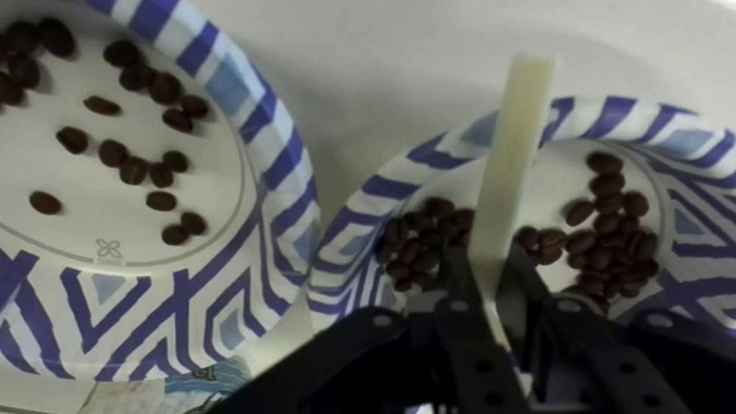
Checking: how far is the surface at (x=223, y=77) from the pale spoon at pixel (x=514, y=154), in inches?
around 2.8 inches
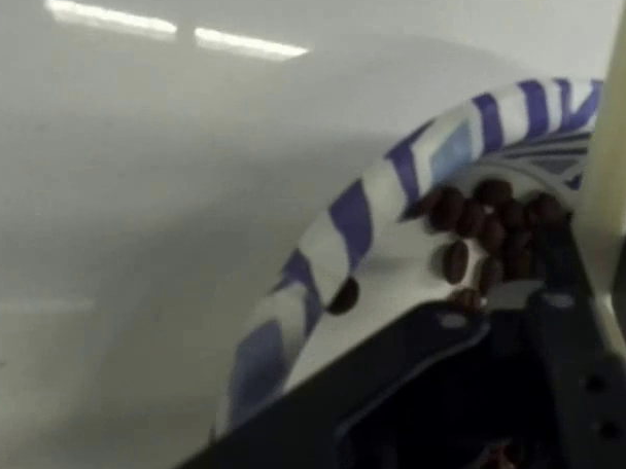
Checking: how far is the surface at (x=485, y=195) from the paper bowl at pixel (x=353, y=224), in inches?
around 2.4 inches
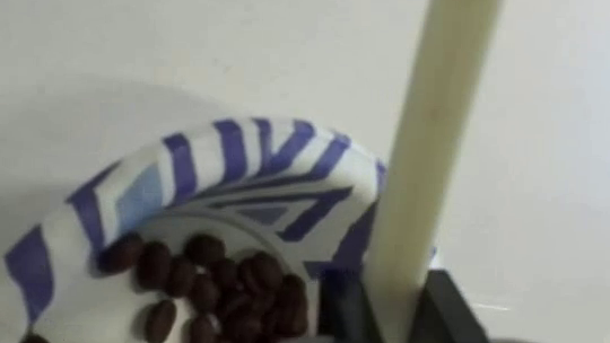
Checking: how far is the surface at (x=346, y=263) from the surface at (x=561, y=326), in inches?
around 6.8 inches
